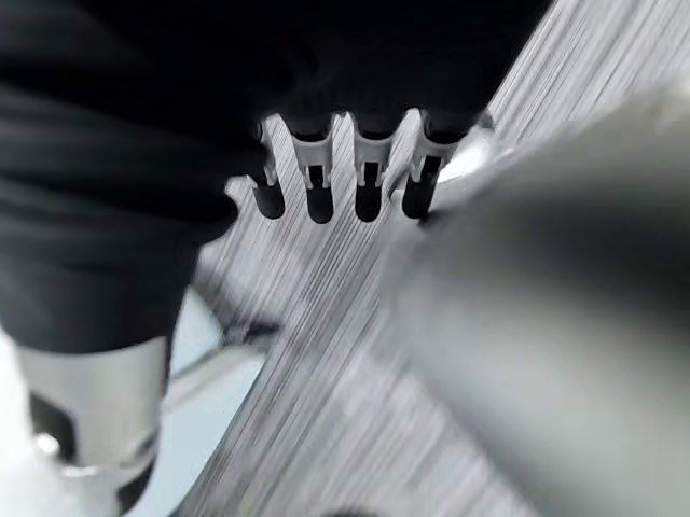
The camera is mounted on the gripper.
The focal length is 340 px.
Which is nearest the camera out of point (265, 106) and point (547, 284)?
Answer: Point (265, 106).
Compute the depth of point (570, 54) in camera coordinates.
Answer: Roughly 469 mm.
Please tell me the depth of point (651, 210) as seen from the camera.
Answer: Roughly 77 mm.
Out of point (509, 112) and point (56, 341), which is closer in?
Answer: Point (56, 341).
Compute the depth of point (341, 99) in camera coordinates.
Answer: Roughly 76 mm.
